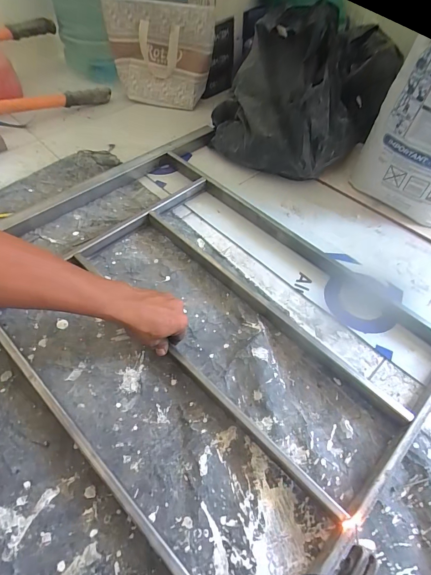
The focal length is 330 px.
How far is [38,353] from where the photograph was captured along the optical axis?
55.0 cm

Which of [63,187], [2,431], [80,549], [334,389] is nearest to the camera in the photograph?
[80,549]

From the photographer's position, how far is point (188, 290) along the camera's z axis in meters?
0.64

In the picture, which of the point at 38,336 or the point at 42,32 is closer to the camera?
the point at 38,336

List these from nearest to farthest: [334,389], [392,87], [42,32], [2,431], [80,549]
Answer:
1. [80,549]
2. [2,431]
3. [334,389]
4. [392,87]
5. [42,32]

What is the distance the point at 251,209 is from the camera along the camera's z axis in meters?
0.73

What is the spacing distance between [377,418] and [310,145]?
1.919ft

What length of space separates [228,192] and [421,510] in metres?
0.67

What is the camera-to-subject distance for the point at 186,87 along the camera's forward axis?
1.03 meters

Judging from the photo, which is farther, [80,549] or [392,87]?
[392,87]

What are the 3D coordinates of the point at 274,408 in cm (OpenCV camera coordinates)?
(9.1, 18.6, 50.5)

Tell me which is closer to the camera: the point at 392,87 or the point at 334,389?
the point at 334,389

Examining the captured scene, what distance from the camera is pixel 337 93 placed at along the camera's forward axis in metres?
0.80

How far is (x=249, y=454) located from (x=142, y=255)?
0.43 m

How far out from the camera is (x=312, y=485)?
1.425 ft

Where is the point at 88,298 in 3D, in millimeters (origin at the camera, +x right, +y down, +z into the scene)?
(-149, 13, 384)

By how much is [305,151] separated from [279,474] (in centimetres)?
66.2

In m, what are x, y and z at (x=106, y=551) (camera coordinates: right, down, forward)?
(-0.133, 0.323, 0.399)

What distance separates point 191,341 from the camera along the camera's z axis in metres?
0.58

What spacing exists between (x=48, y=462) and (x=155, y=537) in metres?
0.18

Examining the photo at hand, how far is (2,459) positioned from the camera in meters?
0.45

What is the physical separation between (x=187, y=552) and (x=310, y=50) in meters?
0.97

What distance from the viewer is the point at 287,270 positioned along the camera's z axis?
2.244 ft
